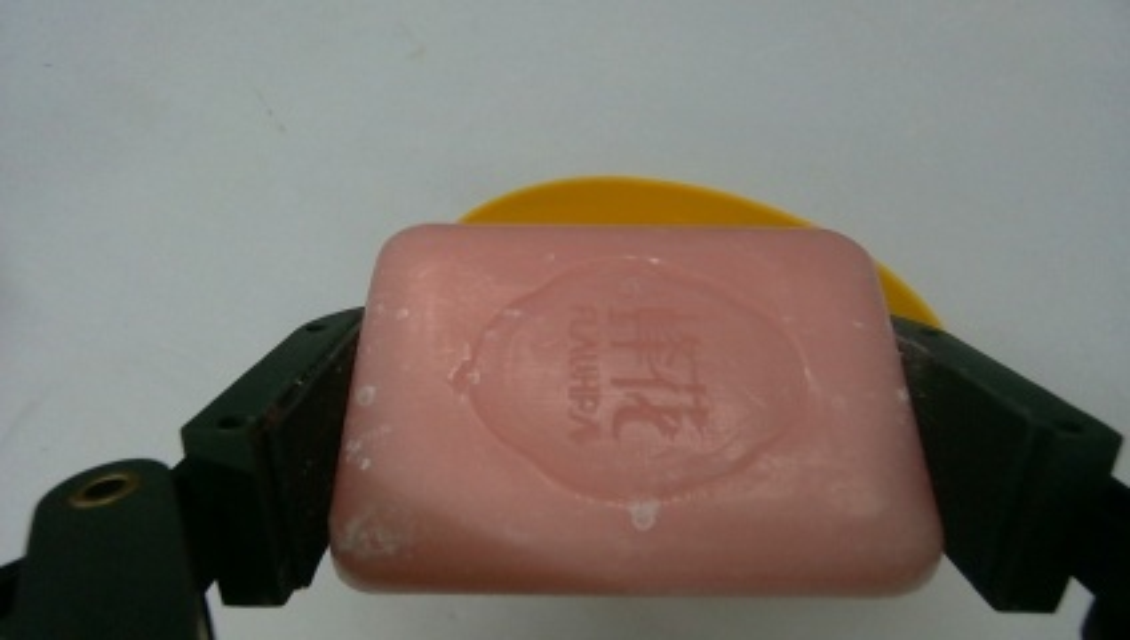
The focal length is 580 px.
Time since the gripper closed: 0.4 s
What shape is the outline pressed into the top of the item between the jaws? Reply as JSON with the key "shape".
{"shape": "oval"}

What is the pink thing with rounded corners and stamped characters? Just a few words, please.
A bar of soap

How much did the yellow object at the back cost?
Can't tell from the photo

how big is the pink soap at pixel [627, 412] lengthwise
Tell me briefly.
7.3 centimetres.

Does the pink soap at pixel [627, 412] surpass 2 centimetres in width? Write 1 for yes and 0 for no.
1

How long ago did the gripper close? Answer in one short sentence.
The gripper closed 0.4 s ago.

